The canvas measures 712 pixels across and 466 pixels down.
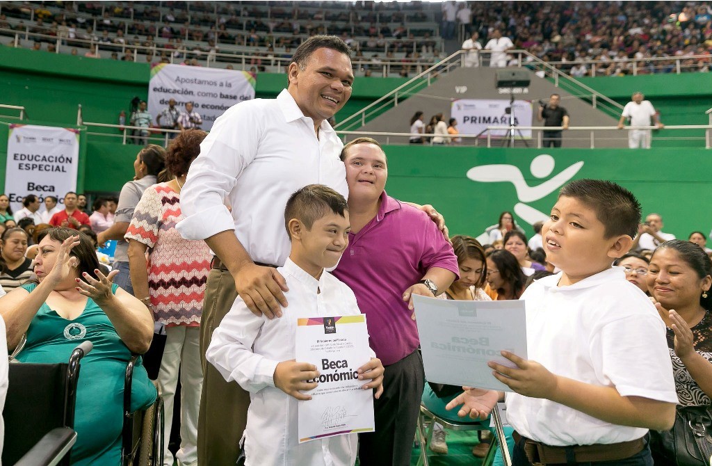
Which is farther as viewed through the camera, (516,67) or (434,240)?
(516,67)

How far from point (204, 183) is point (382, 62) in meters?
13.7

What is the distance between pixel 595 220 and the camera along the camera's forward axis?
149 centimetres

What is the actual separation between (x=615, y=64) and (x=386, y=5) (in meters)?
7.75

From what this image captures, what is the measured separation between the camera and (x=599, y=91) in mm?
13750

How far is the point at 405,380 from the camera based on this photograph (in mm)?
1930

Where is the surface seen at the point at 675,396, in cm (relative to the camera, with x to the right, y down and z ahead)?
(75, 39, 134)

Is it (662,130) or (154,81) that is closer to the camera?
(662,130)

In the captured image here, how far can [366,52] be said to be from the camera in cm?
1669

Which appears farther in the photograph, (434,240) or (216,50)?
(216,50)

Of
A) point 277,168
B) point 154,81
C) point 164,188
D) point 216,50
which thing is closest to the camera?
point 277,168

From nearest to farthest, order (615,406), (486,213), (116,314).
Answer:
(615,406)
(116,314)
(486,213)

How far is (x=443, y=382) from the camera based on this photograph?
1506mm

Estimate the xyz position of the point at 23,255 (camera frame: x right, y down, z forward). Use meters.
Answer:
(-2.80, 0.19, 4.79)

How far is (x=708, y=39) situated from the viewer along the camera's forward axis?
14469 millimetres

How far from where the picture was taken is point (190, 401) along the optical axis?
2.99m

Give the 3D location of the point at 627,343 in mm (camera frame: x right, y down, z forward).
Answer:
(635, 260, 1332)

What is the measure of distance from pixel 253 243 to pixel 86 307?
108 cm

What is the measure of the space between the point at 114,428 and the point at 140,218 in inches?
43.0

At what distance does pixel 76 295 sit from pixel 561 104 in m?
11.6

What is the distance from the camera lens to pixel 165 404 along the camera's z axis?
3.09 meters

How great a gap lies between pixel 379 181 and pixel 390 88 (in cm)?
1332

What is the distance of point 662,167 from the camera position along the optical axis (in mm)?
10586
